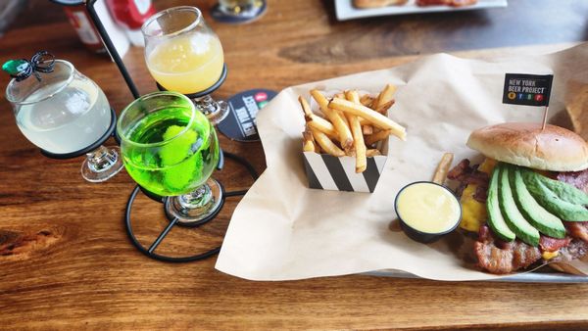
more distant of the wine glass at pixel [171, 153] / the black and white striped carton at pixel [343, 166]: The black and white striped carton.
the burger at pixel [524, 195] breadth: 0.125m.
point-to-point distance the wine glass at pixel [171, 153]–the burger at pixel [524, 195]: 0.299m.
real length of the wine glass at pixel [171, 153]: 0.111m.
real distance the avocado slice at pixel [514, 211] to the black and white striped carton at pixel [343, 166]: 0.150m.
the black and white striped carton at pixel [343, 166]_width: 0.072m.
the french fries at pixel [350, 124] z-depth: 0.562m.
